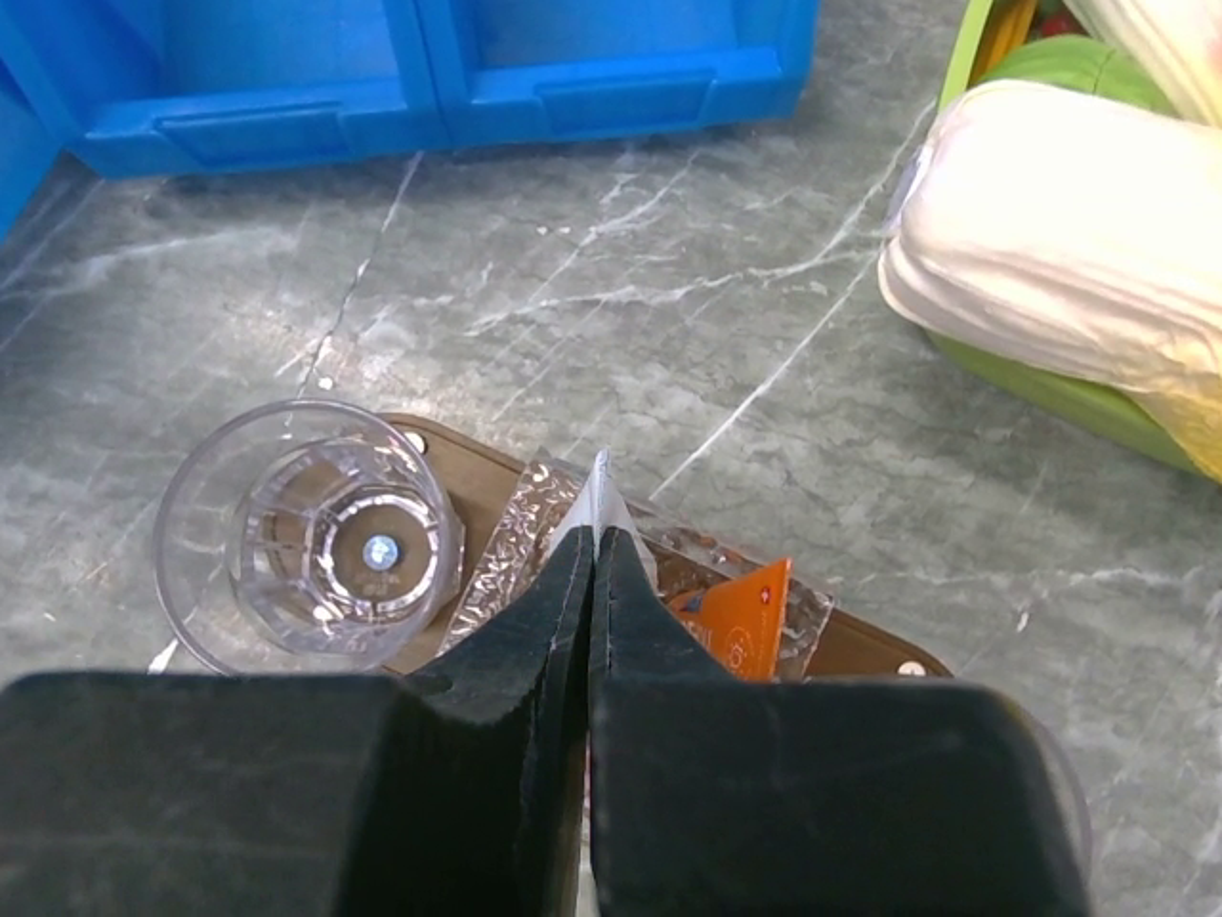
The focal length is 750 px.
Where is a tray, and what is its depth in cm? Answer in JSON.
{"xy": [478, 472], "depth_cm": 30.7}
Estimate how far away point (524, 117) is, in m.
0.315
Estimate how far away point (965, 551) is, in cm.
33.5
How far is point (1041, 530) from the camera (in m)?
0.337
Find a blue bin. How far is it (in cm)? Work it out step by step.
Position in the image: (634, 81)
Opposite edges: (434, 73), (808, 73)
Span in the image = 808 - 434 = 374 px
Actual span ≈ 15.1 cm
Distance from the camera = focal length * actual span / span in the image = 750 * 15.1 / 374 = 30.3 cm
